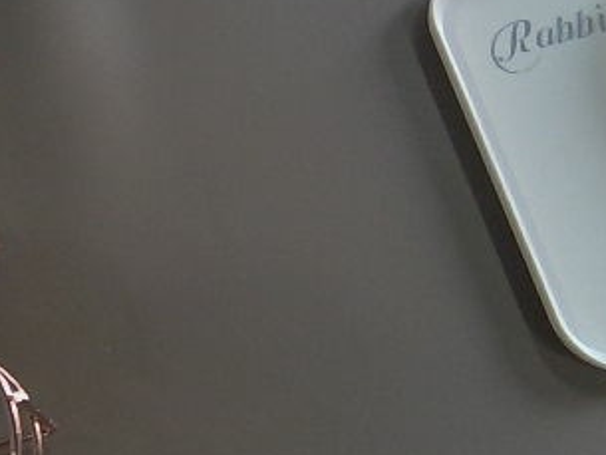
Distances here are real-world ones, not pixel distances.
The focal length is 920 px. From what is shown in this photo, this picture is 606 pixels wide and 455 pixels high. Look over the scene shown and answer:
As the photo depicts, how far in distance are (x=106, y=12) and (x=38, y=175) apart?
0.304 ft

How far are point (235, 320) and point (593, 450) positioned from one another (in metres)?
0.177

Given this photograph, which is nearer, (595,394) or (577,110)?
(595,394)

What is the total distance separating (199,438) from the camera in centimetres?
41.8

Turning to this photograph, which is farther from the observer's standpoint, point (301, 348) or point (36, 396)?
point (301, 348)

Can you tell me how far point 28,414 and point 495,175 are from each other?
9.81 inches

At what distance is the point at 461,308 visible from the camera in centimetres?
45.5

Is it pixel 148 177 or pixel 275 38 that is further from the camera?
pixel 275 38

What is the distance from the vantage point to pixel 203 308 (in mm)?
433

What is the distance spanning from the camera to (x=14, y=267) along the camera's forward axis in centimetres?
42.3

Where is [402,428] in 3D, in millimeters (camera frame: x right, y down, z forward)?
(46, 93, 435)

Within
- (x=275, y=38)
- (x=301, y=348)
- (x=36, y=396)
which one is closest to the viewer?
(x=36, y=396)

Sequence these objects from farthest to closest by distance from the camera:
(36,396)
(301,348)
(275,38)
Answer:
1. (275,38)
2. (301,348)
3. (36,396)

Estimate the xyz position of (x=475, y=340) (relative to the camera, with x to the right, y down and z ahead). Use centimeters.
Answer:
(8.1, 5.4, 45.2)

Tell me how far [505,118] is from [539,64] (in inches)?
1.40

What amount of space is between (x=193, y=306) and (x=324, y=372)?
0.069 m

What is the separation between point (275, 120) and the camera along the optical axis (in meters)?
0.464

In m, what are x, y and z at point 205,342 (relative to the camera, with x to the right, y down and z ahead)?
(-0.045, 0.054, 0.429)

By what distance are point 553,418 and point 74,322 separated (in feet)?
0.750

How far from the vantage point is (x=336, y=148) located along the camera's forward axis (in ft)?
1.528

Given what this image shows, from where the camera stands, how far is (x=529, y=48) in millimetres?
495

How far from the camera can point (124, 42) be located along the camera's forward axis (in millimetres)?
462

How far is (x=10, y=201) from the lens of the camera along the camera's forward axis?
0.431 m
